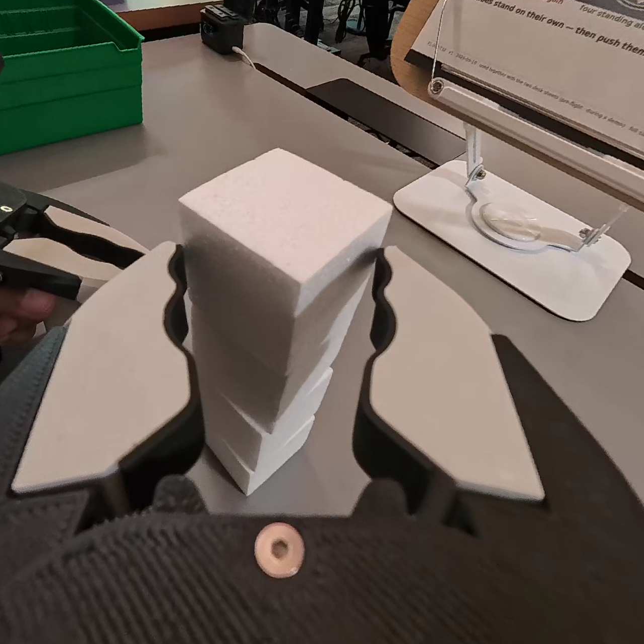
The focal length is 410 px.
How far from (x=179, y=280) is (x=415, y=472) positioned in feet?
0.27

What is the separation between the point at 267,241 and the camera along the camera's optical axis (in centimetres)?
11.0

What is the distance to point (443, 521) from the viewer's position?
73 mm

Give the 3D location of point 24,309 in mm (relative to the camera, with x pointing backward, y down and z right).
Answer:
(-207, -8, -164)

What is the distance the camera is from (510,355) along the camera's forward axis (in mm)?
92

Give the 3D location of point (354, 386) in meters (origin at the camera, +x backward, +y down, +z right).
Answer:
(-0.317, 0.043, 0.021)

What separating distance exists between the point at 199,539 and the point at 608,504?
5.9 cm

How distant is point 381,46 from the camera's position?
2.31 m

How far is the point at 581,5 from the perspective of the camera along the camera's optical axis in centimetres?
28.1

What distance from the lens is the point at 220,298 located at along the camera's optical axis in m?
0.13

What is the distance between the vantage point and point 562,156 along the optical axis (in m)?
0.30

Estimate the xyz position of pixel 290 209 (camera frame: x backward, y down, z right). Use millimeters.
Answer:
(-119, -35, -10)

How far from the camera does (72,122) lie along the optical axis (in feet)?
1.33

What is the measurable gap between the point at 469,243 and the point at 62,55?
1.501 ft

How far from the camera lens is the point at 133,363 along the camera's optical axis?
0.08m

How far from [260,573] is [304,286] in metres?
0.07
